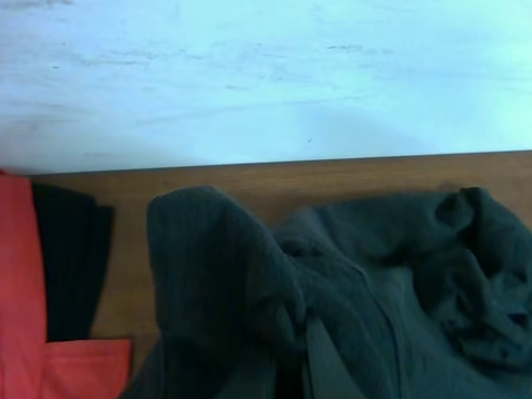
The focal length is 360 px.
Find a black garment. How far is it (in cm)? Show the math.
Location: (74, 221)
Edges: (71, 191), (87, 338)
Size in pixels = √((87 − 71)² + (338 − 191)²) = 148 px
Physical size ≈ 12.3 cm
Distance from the camera = focal length × physical size ÷ size in pixels = 360 × 12.3 ÷ 148 = 29.9 cm
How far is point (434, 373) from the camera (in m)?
0.267
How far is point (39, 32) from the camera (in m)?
0.203
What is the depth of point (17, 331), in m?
0.250
